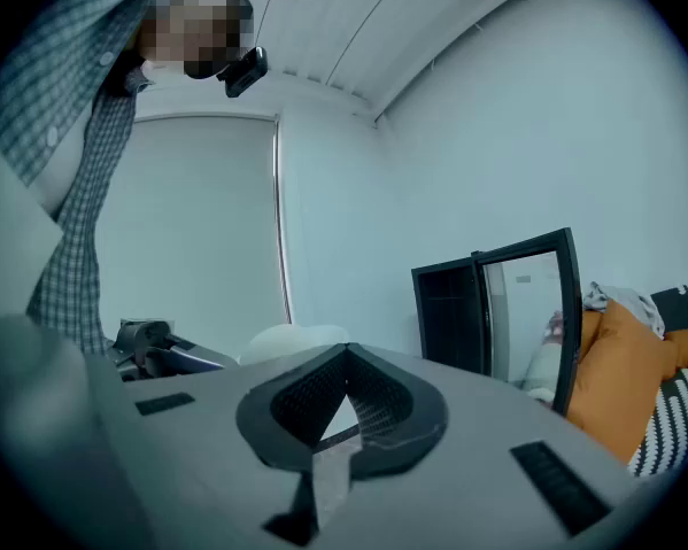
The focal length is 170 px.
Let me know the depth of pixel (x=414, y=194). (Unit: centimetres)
125.5 cm.
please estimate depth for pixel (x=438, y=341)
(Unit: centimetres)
87.4 cm.
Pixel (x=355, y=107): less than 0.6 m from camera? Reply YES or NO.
NO.
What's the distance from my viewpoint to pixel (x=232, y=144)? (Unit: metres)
0.936 m.
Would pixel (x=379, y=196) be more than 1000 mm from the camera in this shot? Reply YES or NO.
YES.
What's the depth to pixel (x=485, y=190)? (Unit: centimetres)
80.8 cm.
